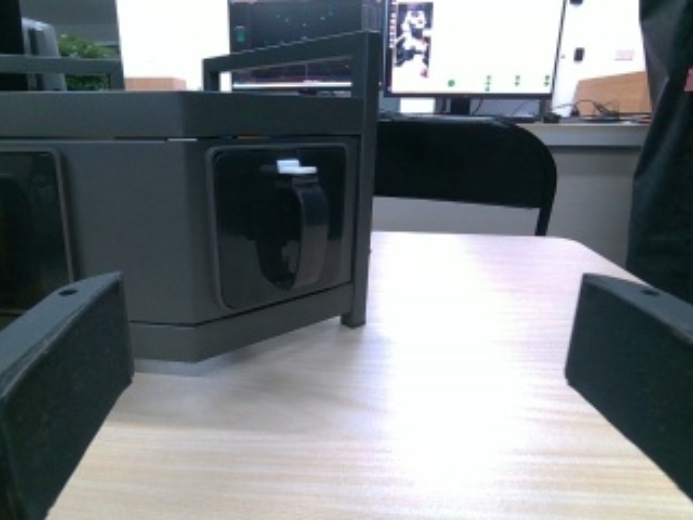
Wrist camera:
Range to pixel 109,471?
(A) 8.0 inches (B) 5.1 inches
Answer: (B) 5.1 inches
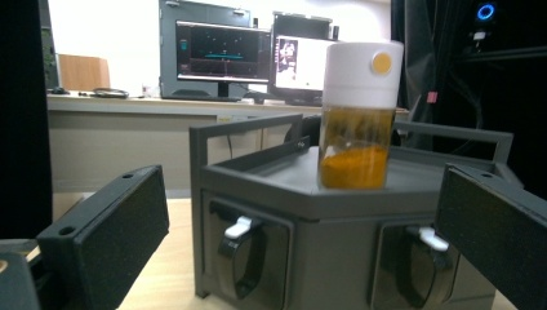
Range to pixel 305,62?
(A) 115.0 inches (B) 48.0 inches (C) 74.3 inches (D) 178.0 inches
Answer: (C) 74.3 inches
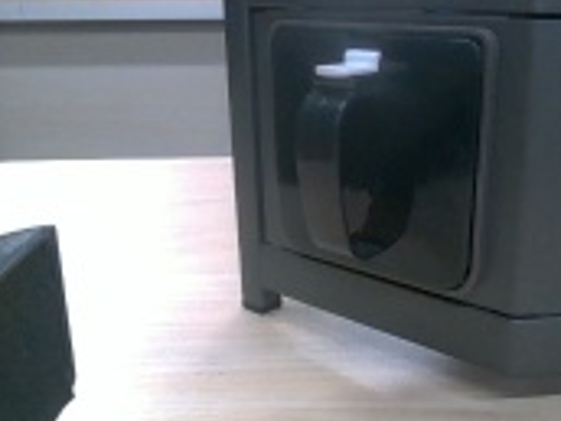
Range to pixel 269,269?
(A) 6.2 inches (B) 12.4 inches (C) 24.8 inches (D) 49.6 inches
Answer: (B) 12.4 inches
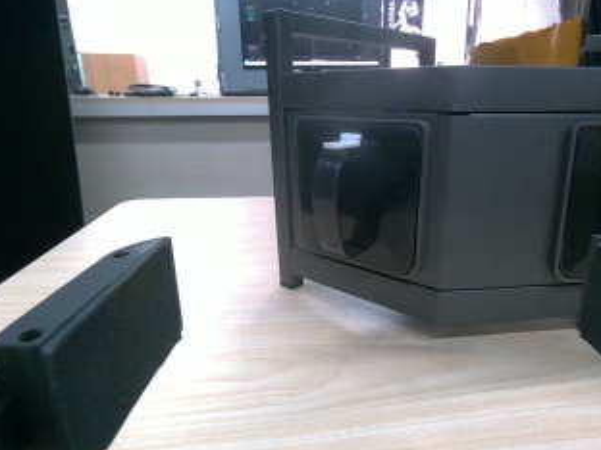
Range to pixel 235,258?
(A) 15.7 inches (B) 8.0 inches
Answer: (A) 15.7 inches
